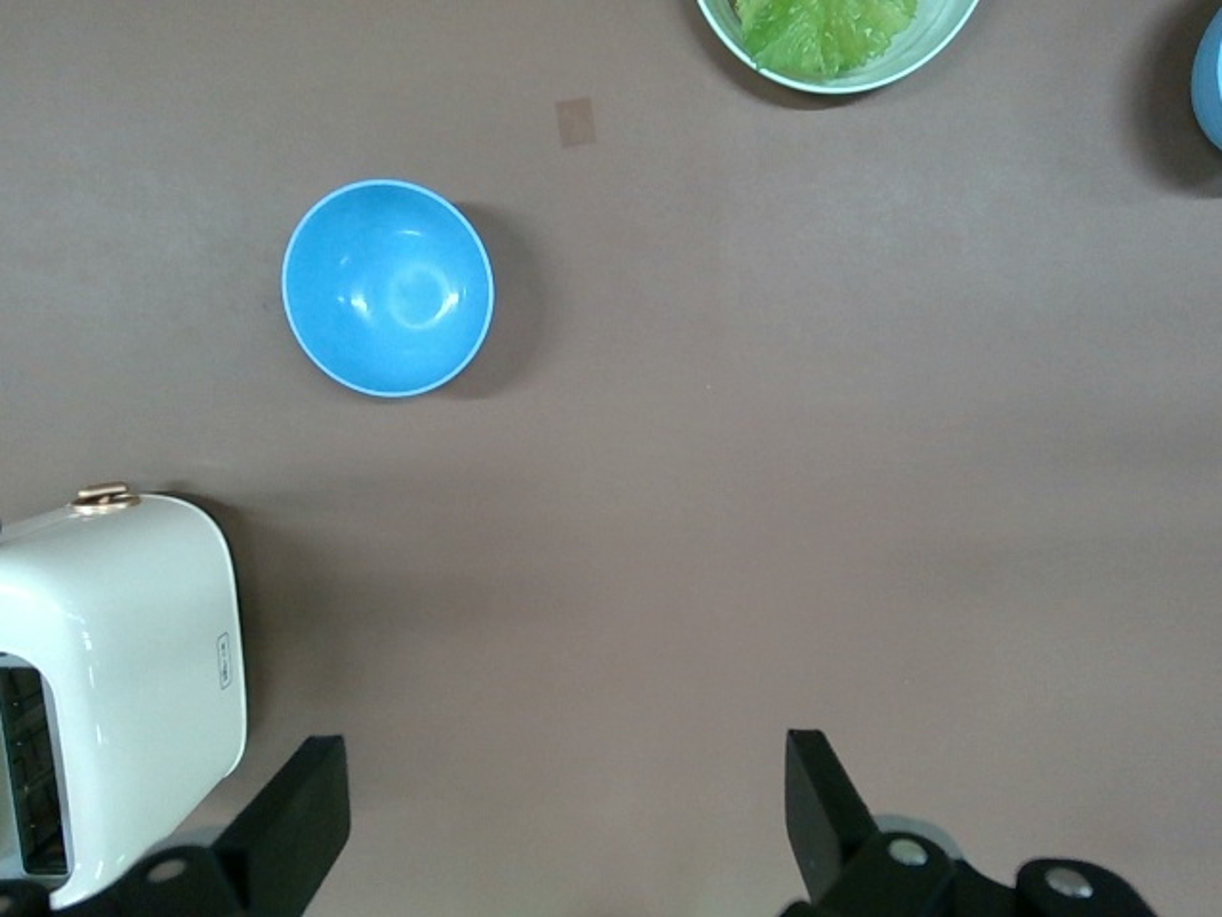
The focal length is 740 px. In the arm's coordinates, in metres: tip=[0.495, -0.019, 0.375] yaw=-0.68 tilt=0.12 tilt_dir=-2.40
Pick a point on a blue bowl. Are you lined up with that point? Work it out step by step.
Blue bowl: pixel (388, 272)
Going straight down, the gripper lands at: (611, 445)
Error right in the image ≈ -0.151 m
Error up in the image ≈ 0.126 m
Image right, in the arm's axes = (cos(yaw), sin(yaw)) = (cos(-0.68), sin(-0.68)) = (0.778, -0.629)
Image up, in the arm's axes = (-sin(yaw), cos(yaw)) = (0.629, 0.778)
Move = error right · image right + error up · image up = -0.151 · (0.778, -0.629) + 0.126 · (0.629, 0.778) = (-0.038, 0.193) m
New position = tip + move = (0.495, -0.019) + (-0.038, 0.193) = (0.457, 0.174) m
Distance to move = √((-0.038)² + 0.193²) = 0.197 m
Lined up (within 0.02 m)? 0.197 ≥ 0.02, so no
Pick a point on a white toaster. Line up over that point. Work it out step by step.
White toaster: pixel (121, 640)
Going straight down, the gripper lands at: (611, 445)
Error right in the image ≈ -0.287 m
Error up in the image ≈ -0.087 m
Image right, in the arm's axes = (cos(yaw), sin(yaw)) = (cos(-0.68), sin(-0.68)) = (0.778, -0.629)
Image up, in the arm's axes = (-sin(yaw), cos(yaw)) = (0.629, 0.778)
Move = error right · image right + error up · image up = -0.287 · (0.778, -0.629) + (-0.087) · (0.629, 0.778) = (-0.278, 0.113) m
New position = tip + move = (0.495, -0.019) + (-0.278, 0.113) = (0.217, 0.094) m
Distance to move = √((-0.278)² + 0.113²) = 0.300 m
Lined up before moving (within 0.02 m)? 0.300 ≥ 0.02, so no
